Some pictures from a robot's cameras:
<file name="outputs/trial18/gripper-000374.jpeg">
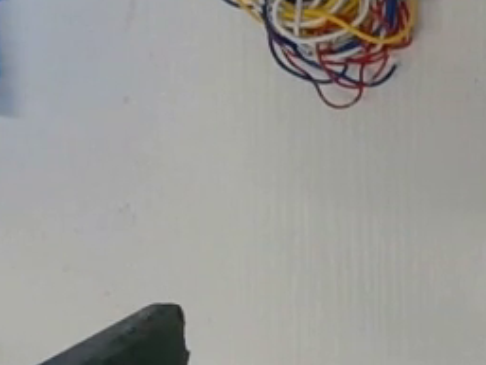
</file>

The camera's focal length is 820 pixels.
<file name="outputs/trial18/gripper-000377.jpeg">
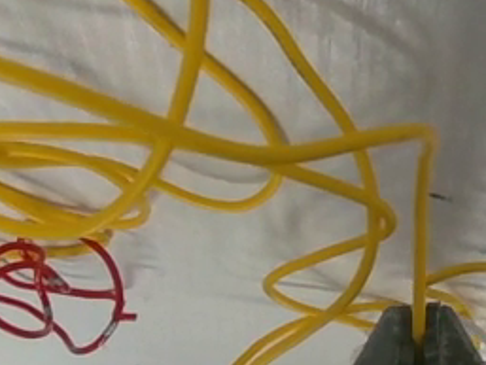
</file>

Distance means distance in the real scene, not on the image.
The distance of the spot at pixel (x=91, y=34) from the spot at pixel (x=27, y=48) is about 0.4 inches.
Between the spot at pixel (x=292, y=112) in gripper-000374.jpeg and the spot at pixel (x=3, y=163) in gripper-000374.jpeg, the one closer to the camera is the spot at pixel (x=292, y=112) in gripper-000374.jpeg.
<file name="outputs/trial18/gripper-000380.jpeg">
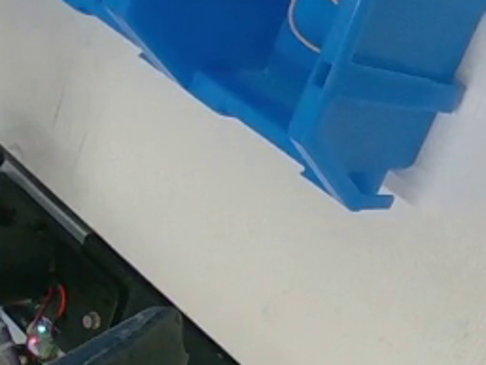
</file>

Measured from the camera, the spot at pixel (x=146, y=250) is 24.3 inches away.
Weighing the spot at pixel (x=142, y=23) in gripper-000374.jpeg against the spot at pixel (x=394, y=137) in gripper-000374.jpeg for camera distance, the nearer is the spot at pixel (x=394, y=137) in gripper-000374.jpeg.
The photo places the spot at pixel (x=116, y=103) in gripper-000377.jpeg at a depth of 5.1 inches.
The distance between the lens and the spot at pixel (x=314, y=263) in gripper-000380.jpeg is 19.7 inches.
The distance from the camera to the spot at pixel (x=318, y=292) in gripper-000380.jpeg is 19.7 inches.
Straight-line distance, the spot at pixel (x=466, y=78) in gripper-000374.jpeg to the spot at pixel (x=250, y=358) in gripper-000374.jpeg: 7.0 inches.
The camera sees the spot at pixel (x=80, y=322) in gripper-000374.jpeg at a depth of 18.2 inches.
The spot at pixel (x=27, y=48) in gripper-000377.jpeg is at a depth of 4.9 inches.
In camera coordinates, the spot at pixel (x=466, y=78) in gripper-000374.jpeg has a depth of 12.5 inches.
